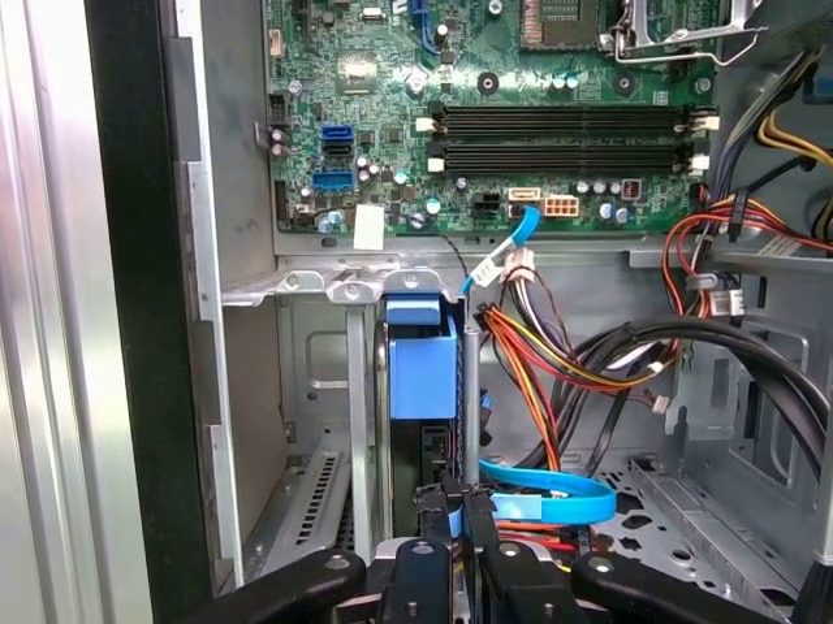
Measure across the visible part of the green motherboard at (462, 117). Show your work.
Actual size: about 23.1 cm
Opposite edges: (271, 117), (691, 117)
Size in the image = 691 - 271 = 420 px
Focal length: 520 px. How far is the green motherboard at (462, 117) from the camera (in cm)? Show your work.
Depth = focal length * actual size / size in the image = 520 * 23.1 / 420 = 28.6 cm
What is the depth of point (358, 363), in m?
0.17
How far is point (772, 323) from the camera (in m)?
0.24
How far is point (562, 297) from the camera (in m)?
0.32
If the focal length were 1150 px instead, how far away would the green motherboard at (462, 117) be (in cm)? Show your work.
Depth = focal length * actual size / size in the image = 1150 * 23.1 / 420 = 63.2 cm
